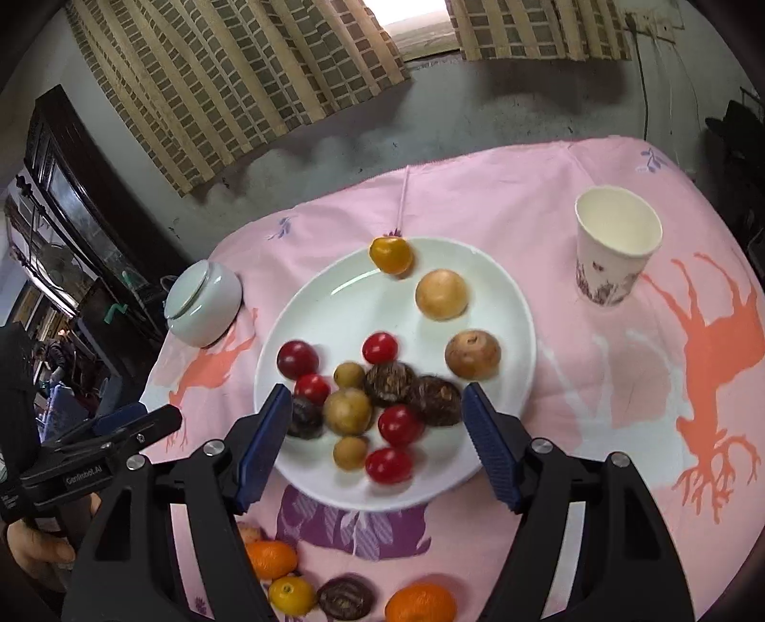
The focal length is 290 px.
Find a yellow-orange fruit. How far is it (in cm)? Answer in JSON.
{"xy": [391, 255], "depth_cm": 27.8}
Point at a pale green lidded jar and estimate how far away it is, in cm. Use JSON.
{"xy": [203, 304], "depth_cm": 35.7}
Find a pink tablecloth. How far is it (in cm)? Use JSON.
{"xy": [564, 201], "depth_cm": 26.4}
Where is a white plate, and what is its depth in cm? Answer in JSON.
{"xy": [335, 297], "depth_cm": 31.9}
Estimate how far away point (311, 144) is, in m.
0.807
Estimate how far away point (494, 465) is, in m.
0.081
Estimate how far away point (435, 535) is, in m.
0.162
